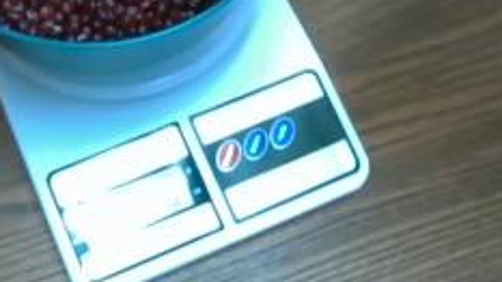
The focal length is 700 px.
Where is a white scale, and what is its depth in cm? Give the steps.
Position in the image: (186, 153)
Edge pixels: (29, 172), (317, 57)
Span in the image = sqrt((317 - 29)^2 + (172 - 57)^2) = 310 px
True span: about 15.1 cm
Depth = focal length * true span / span in the image = 700 * 15.1 / 310 = 34.1 cm
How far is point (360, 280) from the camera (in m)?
0.333
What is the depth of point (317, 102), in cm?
34.1
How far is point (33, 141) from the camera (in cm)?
33.0
